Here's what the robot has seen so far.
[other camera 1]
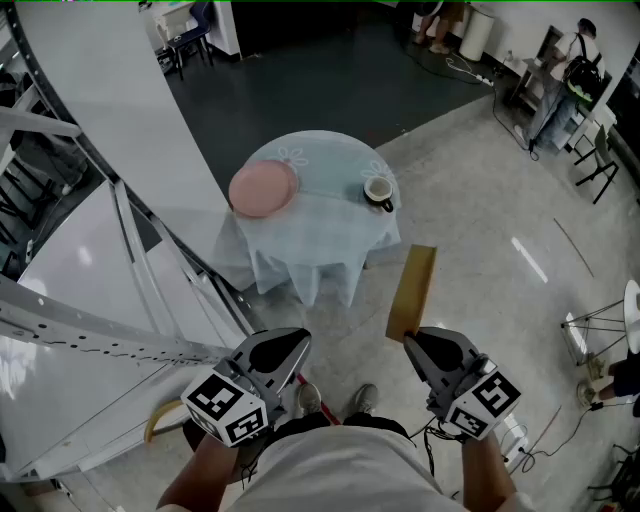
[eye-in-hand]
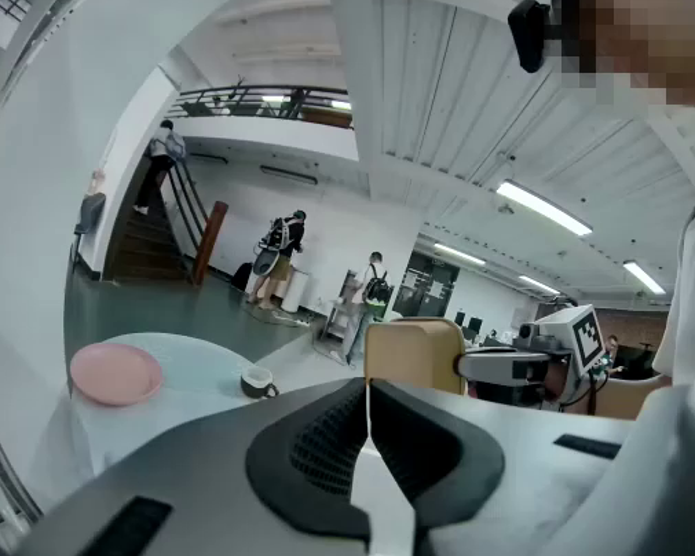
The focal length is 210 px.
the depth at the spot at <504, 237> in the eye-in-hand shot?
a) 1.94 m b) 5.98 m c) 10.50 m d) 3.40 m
d
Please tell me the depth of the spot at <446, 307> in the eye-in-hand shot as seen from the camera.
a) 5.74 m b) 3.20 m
a
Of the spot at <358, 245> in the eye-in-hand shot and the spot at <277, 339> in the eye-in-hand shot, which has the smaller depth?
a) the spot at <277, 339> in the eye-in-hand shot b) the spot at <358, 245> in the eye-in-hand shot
a
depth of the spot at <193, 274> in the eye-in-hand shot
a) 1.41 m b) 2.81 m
b
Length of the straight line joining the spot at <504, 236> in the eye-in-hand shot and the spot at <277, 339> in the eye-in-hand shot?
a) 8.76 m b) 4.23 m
b
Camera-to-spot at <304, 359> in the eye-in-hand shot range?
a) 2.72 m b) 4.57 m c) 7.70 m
a
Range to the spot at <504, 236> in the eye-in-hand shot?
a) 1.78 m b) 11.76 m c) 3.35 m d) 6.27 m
c
